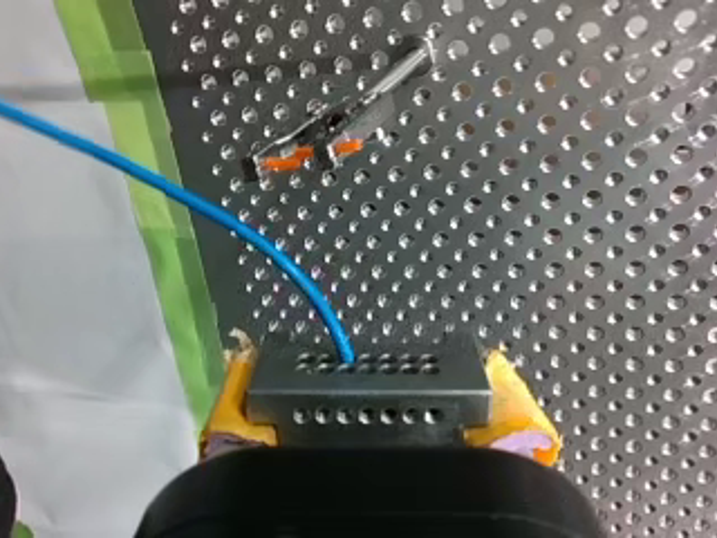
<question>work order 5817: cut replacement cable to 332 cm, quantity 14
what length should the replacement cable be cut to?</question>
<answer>the replacement cable should be cut to 332 cm.</answer>
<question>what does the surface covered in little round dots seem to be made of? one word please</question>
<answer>metal</answer>
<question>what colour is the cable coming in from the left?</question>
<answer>bright blue</answer>
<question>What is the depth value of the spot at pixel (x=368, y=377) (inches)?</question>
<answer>about 4.5 inches</answer>
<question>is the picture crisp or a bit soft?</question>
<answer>a bit soft and grainy</answer>
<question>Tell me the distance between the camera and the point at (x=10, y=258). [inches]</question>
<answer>about 20.2 inches</answer>
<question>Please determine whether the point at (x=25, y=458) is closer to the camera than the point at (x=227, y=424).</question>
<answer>no</answer>
